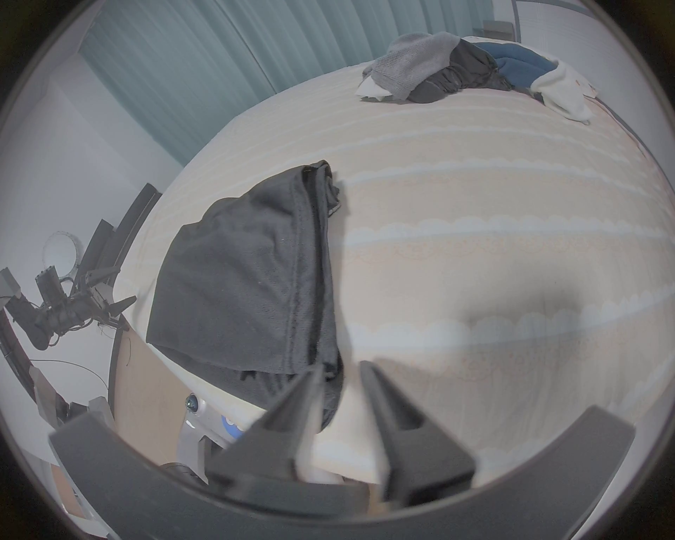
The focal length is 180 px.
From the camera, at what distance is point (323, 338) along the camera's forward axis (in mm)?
135

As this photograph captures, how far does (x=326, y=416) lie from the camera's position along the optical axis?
93 millimetres

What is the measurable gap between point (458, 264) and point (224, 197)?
0.34 metres

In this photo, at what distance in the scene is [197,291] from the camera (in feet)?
0.66

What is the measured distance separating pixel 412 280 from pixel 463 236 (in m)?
0.05

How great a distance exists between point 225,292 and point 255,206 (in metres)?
0.11

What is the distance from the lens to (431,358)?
87mm

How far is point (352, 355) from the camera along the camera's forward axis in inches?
4.09

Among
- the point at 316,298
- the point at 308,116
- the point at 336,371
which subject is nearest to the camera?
the point at 336,371

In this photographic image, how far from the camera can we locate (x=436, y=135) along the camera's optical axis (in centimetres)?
16.7

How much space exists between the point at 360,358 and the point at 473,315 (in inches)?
2.78

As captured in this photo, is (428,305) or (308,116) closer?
(428,305)

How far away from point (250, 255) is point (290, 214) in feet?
0.21

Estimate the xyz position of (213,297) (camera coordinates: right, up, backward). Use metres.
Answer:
(-0.144, -0.032, -0.188)

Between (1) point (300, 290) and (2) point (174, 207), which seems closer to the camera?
(1) point (300, 290)

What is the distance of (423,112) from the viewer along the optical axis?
0.647ft

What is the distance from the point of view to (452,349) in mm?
85

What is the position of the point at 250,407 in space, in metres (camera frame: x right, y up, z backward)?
(-0.064, -0.101, -0.108)

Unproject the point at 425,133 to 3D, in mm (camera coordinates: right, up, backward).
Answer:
(106, 164, -173)

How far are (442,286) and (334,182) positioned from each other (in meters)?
0.15

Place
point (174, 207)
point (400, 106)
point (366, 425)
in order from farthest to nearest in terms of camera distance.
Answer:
point (174, 207) > point (400, 106) > point (366, 425)

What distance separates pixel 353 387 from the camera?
0.10 meters

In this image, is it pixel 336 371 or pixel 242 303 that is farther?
pixel 242 303
